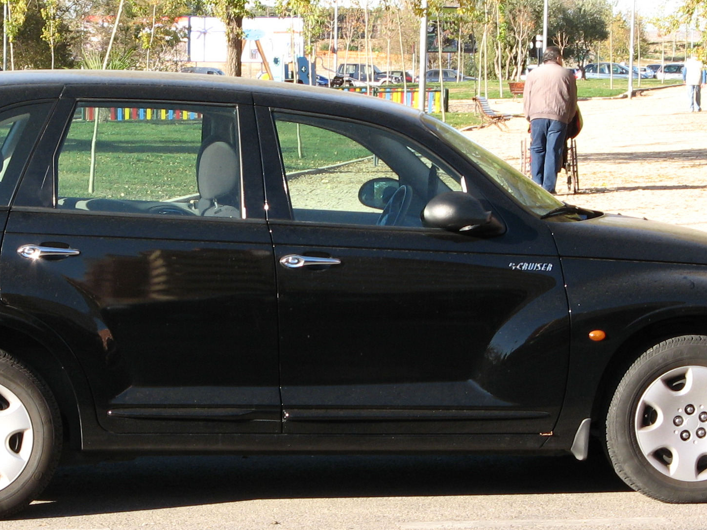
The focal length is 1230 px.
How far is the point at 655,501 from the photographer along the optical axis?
518 cm

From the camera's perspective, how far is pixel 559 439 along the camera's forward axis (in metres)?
4.95

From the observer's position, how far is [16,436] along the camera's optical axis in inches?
181

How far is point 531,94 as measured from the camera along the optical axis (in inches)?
554

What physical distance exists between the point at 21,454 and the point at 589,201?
1174 cm

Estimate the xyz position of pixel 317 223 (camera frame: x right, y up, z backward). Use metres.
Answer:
(-0.14, 0.16, -4.77)

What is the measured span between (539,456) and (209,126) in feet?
6.82

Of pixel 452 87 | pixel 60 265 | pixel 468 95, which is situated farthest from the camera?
pixel 452 87

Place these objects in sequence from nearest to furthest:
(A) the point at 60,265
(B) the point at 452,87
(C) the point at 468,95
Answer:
(A) the point at 60,265, (C) the point at 468,95, (B) the point at 452,87

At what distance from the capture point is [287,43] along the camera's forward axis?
59484 millimetres

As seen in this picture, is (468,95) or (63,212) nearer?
(63,212)

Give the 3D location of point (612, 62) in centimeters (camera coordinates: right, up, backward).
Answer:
(1573, 1236, -7595)

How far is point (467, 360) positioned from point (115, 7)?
43.6 meters

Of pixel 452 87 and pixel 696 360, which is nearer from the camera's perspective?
pixel 696 360

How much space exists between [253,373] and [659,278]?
1.65 metres

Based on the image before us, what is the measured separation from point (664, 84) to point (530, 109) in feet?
231

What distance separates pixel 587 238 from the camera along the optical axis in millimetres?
4940

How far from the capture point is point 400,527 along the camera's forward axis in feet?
15.6

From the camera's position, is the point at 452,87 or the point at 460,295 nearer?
the point at 460,295

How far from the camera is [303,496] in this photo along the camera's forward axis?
519cm

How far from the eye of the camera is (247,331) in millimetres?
4641

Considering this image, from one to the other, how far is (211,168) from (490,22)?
48995 millimetres

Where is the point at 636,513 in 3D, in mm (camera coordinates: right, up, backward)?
(1136, -1000, -5019)
